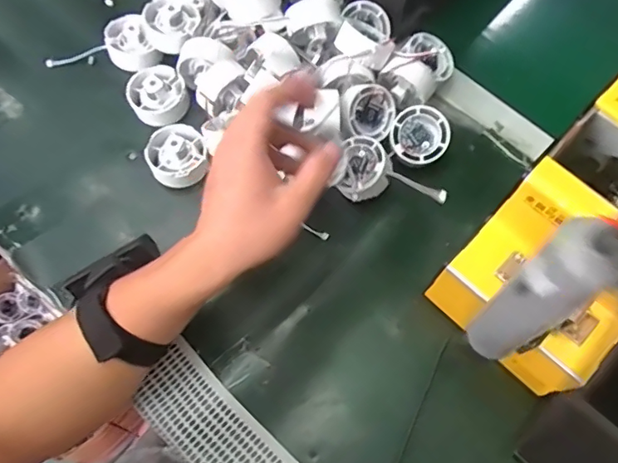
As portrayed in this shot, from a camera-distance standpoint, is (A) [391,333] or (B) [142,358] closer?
(B) [142,358]

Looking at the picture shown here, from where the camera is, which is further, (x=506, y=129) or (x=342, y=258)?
(x=506, y=129)

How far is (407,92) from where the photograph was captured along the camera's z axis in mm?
504

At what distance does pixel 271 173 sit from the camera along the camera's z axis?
1.117 feet

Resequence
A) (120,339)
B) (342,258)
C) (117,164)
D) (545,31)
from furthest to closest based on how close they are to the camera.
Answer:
1. (545,31)
2. (117,164)
3. (342,258)
4. (120,339)

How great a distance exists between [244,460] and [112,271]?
0.174 m

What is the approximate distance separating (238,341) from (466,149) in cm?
28.6

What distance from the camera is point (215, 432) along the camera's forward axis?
1.323ft

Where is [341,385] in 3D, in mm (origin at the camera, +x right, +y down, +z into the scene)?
(26, 122, 414)

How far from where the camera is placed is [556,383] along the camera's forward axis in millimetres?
396

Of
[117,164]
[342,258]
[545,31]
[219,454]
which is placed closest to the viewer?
[219,454]

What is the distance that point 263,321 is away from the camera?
17.23 inches

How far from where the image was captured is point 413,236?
47.8 cm

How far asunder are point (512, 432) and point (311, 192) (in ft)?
0.834

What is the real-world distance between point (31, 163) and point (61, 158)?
29mm

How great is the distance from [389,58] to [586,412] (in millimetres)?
351

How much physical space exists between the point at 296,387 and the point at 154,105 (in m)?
0.295

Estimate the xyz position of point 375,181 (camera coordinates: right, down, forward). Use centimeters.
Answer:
(5.8, -4.4, 46.0)

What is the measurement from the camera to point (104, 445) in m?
0.931

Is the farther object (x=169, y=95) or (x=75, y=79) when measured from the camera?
(x=75, y=79)

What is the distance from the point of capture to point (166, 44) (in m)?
0.532

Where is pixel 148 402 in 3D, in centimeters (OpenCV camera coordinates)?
(-12.4, 13.2, 40.4)

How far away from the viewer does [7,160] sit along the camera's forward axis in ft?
1.730
